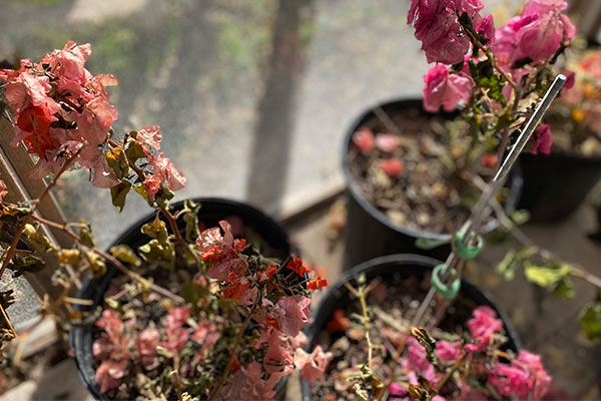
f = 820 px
* **the plant pot rim at <382, 216> camera distance:** 4 ft.
* **range to the thin branch at <111, 260>:** 3 ft.
* **closer to camera (pixel <342, 88> vs pixel <550, 27>):** Pixel <550, 27>.
